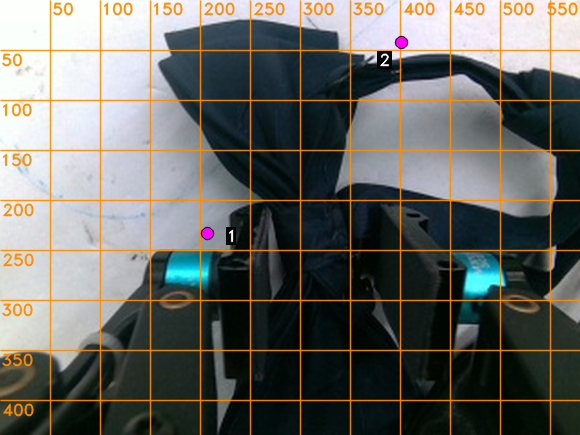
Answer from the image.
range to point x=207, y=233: 4 inches
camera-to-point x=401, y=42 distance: 4 inches
